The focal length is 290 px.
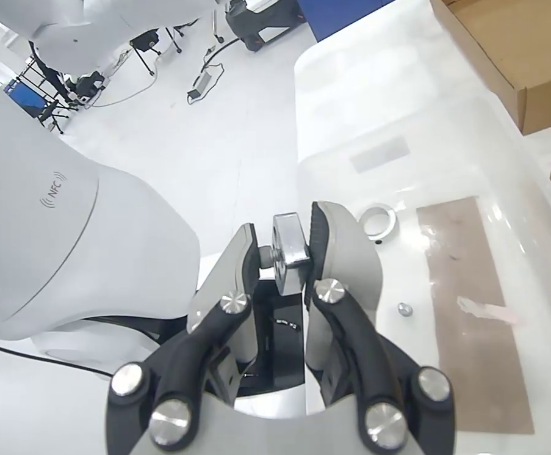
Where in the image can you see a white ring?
(378, 220)

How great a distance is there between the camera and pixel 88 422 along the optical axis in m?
1.270

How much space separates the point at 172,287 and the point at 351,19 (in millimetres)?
1334

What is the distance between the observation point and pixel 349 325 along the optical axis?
7.8 cm

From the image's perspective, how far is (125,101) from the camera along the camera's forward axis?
3054 mm

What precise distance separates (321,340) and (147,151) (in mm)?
2490

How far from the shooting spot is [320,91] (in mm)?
515

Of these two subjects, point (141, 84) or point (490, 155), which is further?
point (141, 84)

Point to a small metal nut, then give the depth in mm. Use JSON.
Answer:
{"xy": [405, 308], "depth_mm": 288}

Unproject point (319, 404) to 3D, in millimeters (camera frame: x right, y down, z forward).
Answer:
(46, 176, 287)

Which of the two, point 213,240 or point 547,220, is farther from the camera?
point 213,240

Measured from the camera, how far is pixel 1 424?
5.226 feet

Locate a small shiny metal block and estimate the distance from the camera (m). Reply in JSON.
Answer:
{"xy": [290, 255], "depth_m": 0.113}

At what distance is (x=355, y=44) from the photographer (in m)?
0.532

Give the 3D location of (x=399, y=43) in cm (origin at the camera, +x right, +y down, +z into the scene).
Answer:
(21.2, -30.8, 47.6)

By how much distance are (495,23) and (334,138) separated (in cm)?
27.3

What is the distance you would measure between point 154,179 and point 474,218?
204.7cm

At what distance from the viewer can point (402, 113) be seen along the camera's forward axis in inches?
15.91

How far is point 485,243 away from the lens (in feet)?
0.917

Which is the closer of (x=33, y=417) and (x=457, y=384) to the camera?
(x=457, y=384)
